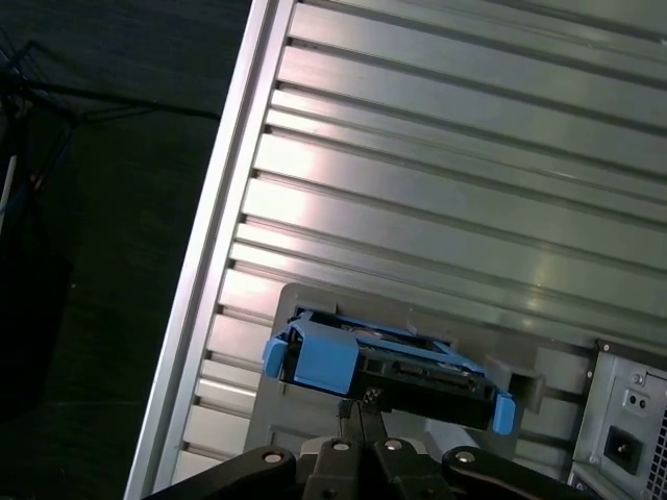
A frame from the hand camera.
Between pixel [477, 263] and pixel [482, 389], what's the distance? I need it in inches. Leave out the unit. 6.8
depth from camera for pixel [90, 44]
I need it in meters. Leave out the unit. 1.204
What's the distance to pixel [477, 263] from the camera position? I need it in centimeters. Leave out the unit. 34.8
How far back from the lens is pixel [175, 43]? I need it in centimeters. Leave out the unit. 119.3
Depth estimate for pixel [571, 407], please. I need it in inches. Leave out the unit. 13.5
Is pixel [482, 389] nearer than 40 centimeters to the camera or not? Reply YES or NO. YES.
